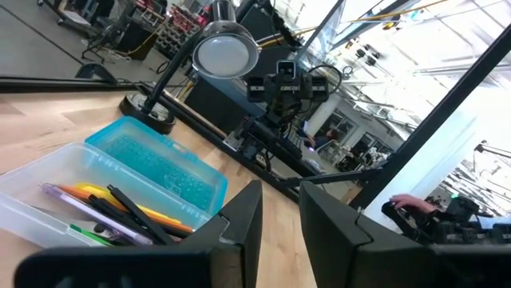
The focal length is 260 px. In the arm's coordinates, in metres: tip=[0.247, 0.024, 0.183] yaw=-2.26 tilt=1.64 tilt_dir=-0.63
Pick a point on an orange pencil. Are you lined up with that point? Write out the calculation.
Orange pencil: at (85, 194)
Where the gripper would land if it went straight down: below the image
Offset right in the image ~ -0.130 m
Offset up in the image ~ 0.195 m
Image right, in the arm's axes = (cos(yaw), sin(yaw)) = (cos(-2.26), sin(-2.26)) = (-0.636, -0.772)
Image up, in the arm's axes = (-sin(yaw), cos(yaw)) = (0.772, -0.636)
Move = offset right * image right + offset up * image up = -0.130 * (-0.636, -0.772) + 0.195 * (0.772, -0.636) = (0.233, -0.024) m
New position = tip + move = (0.247, 0.024) + (0.233, -0.024) = (0.480, 0.000) m
Length of the move = sqrt(0.233**2 + (-0.024)**2) = 0.234 m
Lined up (within 0.02 m)? 0.234 >= 0.02, so no
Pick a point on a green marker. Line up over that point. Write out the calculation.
Green marker: at (91, 232)
Where the gripper would land if it went straight down: below the image
Offset right in the image ~ -0.090 m
Offset up in the image ~ 0.151 m
Image right, in the arm's axes = (cos(yaw), sin(yaw)) = (cos(-2.26), sin(-2.26)) = (-0.636, -0.772)
Image up, in the arm's axes = (-sin(yaw), cos(yaw)) = (0.772, -0.636)
Move = offset right * image right + offset up * image up = -0.090 * (-0.636, -0.772) + 0.151 * (0.772, -0.636) = (0.174, -0.027) m
New position = tip + move = (0.247, 0.024) + (0.174, -0.027) = (0.421, -0.003) m
Length of the move = sqrt(0.174**2 + (-0.027)**2) = 0.176 m
Lined up before the move (within 0.02 m)? 0.176 >= 0.02, so no
